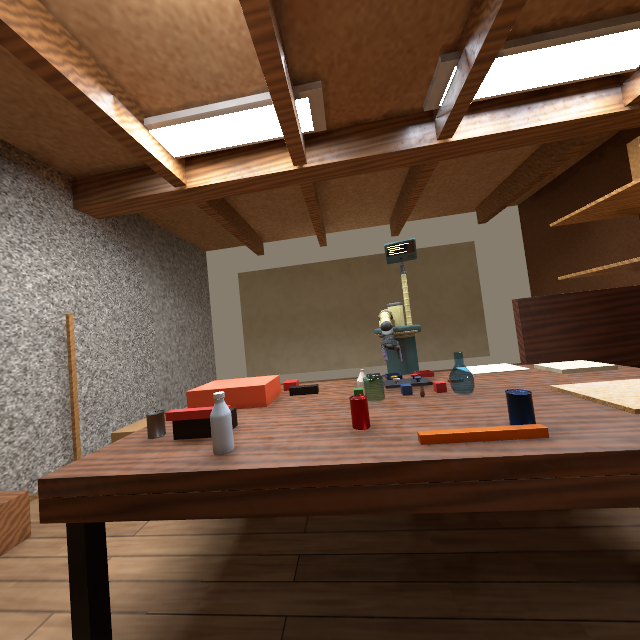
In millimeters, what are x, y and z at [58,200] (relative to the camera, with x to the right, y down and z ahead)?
(-2783, -1272, 2638)

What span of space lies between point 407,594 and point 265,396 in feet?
3.449

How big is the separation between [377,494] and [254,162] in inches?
115.92

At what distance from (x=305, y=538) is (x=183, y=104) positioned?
3308mm

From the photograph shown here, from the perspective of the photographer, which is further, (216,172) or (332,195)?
(332,195)

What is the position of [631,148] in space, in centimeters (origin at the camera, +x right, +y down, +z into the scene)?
(307.4, -169.2, 244.6)

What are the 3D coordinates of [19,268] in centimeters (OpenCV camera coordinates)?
(-273.4, -46.9, 225.5)

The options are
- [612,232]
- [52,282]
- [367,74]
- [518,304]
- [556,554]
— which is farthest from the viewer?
[612,232]

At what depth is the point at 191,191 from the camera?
269.7 centimetres

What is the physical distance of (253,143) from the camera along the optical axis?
2.432m

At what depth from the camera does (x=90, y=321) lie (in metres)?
2.828

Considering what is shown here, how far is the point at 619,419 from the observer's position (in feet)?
2.564

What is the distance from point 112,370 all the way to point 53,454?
3.090 ft

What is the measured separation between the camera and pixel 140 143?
204.4 centimetres

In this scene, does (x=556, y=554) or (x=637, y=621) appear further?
(x=556, y=554)

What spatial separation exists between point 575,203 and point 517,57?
9.505 feet

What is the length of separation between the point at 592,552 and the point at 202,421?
73.78 inches

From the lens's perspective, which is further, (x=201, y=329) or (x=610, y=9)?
(x=201, y=329)

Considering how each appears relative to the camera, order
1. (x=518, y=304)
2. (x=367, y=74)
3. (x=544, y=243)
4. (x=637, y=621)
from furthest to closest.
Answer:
(x=544, y=243) > (x=367, y=74) > (x=518, y=304) > (x=637, y=621)

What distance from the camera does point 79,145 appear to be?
238.4 centimetres

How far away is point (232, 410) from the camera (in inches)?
42.04

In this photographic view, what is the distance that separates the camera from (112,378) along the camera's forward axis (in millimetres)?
3013

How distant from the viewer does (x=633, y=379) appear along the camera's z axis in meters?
1.099
